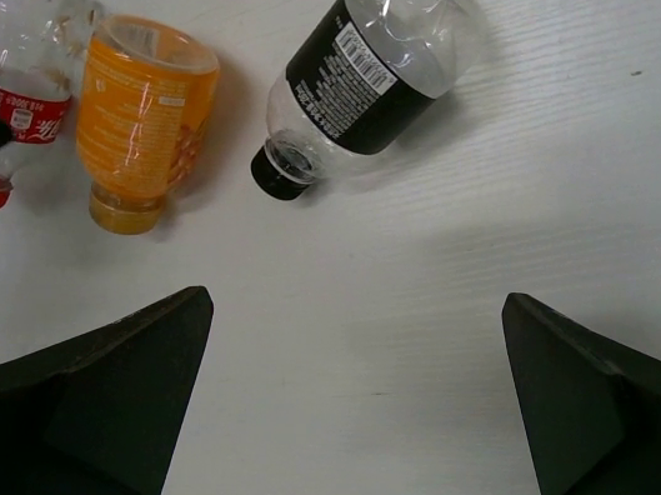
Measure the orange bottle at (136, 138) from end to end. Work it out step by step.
Actual size ≈ 12.4 cm
Opposite edges: (117, 233), (161, 25)
Size in the image = √((161 − 117)² + (233 − 25)²) = 213 px
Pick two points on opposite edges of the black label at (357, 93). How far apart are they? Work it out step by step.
Actual size ≈ 5.7 cm
Opposite edges: (308, 37), (396, 137)
Size in the image = √((396 − 308)² + (137 − 37)²) = 133 px
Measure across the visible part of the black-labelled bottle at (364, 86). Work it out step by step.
Actual size ≈ 5.6 cm
Opposite edges: (312, 34), (405, 127)
Size in the image = √((405 − 312)² + (127 − 34)²) = 132 px
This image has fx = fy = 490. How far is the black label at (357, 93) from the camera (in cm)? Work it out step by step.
Depth = focal length × actual size / size in the image = 490 × 5.7 / 133 = 21.0 cm
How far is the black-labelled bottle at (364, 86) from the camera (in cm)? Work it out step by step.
Depth = focal length × actual size / size in the image = 490 × 5.6 / 132 = 20.8 cm
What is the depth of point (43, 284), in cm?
37.6
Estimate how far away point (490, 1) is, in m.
0.238
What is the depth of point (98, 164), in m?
0.260
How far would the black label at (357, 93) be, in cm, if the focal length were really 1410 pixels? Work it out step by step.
Depth = focal length × actual size / size in the image = 1410 × 5.7 / 133 = 60.4 cm
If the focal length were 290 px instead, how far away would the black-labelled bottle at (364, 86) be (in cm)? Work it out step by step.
Depth = focal length × actual size / size in the image = 290 × 5.6 / 132 = 12.3 cm
